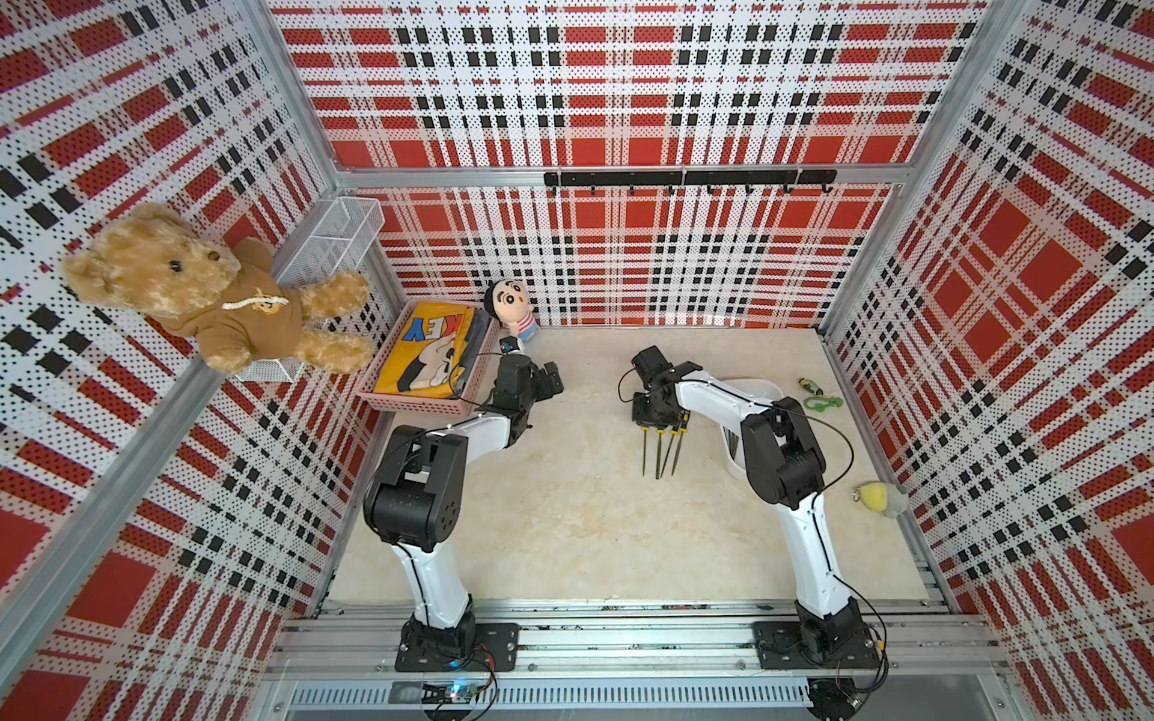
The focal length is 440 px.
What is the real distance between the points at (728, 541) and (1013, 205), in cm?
75.5
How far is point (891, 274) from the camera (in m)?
1.024
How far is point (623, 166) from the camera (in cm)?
92.6
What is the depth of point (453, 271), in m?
1.146
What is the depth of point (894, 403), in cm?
101.5
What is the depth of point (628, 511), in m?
0.913
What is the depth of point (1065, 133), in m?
0.636
